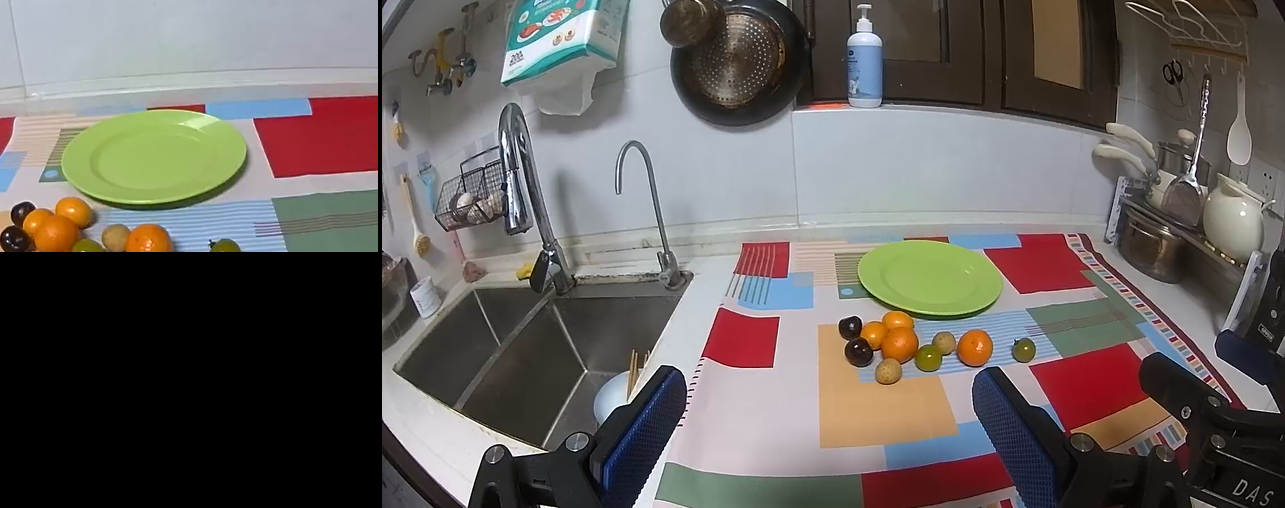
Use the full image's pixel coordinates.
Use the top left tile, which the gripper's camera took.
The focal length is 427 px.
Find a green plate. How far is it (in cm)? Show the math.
Pixel: (154, 158)
Opposite edges: (61, 158), (246, 158)
Span in the image = 246 - 61 = 185 px
Actual span: about 21.9 cm
Distance from the camera = focal length * actual span / span in the image = 427 * 21.9 / 185 = 50.5 cm
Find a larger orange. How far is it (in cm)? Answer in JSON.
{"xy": [148, 248], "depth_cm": 34.4}
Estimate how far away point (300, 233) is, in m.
0.39
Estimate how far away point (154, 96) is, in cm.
62.2
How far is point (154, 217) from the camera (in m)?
0.42
